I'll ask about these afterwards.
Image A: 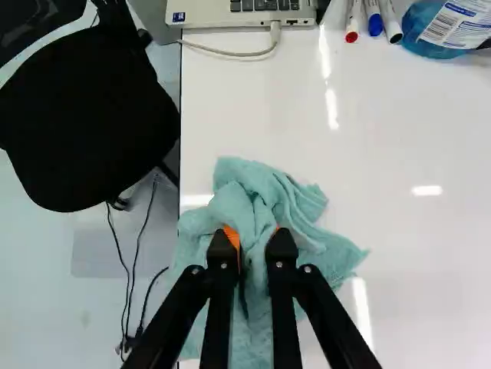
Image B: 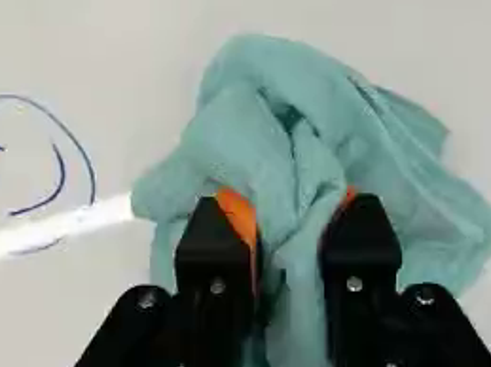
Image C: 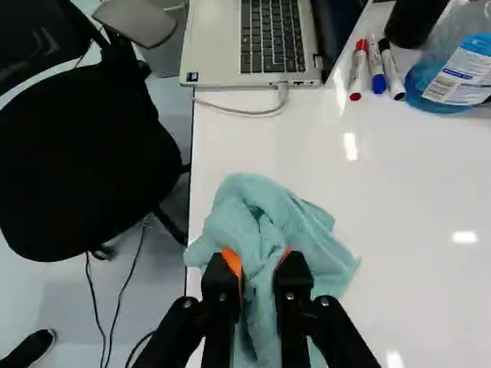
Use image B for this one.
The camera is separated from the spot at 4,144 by 28.6 cm.
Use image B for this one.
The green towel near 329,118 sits 15.3 cm from the camera.
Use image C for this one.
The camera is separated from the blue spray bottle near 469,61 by 25.9 cm.
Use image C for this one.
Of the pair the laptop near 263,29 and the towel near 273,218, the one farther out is the laptop.
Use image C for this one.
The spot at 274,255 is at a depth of 13.7 cm.
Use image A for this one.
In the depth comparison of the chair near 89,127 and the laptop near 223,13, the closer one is the laptop.
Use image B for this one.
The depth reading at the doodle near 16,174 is 28.3 cm.
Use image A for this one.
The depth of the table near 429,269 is 20.0 cm.
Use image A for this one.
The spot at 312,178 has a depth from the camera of 22.1 cm.
